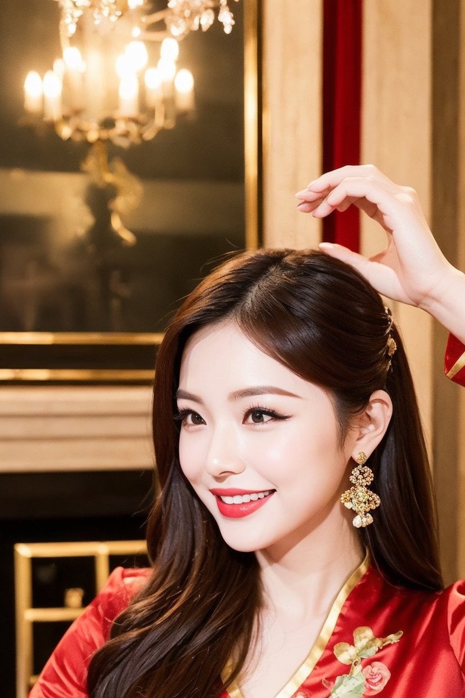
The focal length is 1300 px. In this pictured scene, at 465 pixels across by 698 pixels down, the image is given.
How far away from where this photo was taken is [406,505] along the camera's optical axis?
1.70 m

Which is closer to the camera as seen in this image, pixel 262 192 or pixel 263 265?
pixel 263 265

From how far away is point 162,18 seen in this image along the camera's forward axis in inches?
134

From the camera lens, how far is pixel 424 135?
3792 millimetres

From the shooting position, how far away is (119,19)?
3.57 meters

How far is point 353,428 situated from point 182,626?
34cm

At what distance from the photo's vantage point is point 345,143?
3788 millimetres

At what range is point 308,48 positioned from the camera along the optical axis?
3.70 metres

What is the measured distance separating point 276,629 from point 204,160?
222cm

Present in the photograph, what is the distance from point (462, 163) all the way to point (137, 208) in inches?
41.6

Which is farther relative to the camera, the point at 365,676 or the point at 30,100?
the point at 30,100

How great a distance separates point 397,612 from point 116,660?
1.20 ft

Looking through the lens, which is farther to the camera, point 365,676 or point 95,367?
point 95,367

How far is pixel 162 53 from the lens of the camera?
331 cm

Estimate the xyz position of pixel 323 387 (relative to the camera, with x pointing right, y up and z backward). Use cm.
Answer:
(11, -5, -155)

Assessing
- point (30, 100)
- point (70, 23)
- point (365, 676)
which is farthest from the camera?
point (30, 100)

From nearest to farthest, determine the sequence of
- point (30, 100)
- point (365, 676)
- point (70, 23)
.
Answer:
point (365, 676), point (70, 23), point (30, 100)

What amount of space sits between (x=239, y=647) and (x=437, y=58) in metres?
2.77

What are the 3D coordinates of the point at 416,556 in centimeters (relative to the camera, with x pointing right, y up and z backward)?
(24, -27, -169)

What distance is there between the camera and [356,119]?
3789mm

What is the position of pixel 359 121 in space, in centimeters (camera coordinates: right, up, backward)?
(36, 64, -379)

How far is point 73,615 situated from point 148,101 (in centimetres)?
144

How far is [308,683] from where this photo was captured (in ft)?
5.15
